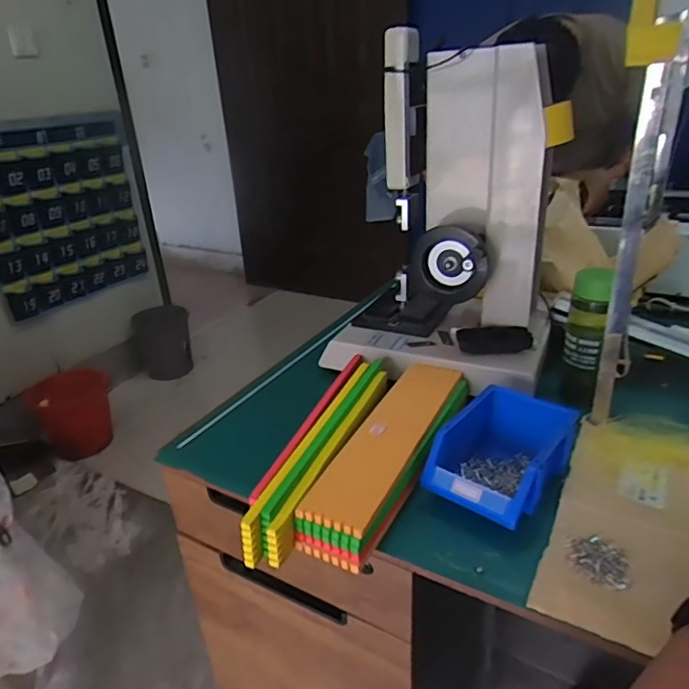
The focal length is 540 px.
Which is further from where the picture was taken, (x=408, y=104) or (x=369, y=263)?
(x=369, y=263)

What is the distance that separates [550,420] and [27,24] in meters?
2.083

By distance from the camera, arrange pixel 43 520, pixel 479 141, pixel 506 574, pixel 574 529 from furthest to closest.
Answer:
pixel 43 520
pixel 479 141
pixel 574 529
pixel 506 574

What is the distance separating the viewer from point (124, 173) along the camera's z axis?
2285 millimetres

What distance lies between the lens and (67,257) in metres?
2.194

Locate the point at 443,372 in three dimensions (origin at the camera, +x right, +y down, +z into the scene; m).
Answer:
(0.152, 0.044, 0.837)

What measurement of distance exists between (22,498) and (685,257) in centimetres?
210.4

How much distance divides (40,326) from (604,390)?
211.6cm

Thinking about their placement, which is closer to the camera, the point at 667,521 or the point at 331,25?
the point at 667,521

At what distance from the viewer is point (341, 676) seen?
0.787 metres

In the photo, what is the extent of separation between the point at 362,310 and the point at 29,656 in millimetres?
1064

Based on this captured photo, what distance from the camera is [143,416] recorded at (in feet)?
7.734

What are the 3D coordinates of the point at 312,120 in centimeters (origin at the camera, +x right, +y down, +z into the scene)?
(-15.5, -107.7, 260.7)

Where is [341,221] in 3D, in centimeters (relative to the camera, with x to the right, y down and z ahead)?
(-1.7, -63.0, 278.4)

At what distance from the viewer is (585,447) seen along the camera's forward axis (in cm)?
71.9

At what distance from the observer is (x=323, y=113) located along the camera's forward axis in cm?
253.6

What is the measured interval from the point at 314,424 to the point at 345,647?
1.021ft

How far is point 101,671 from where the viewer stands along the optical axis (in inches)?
51.04

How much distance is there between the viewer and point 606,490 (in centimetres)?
65.2

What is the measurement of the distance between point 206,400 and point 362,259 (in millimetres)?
1058

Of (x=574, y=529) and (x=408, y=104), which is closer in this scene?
(x=574, y=529)

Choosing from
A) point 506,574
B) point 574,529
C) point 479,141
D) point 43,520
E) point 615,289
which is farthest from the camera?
point 43,520

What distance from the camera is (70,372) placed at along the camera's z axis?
2.113m
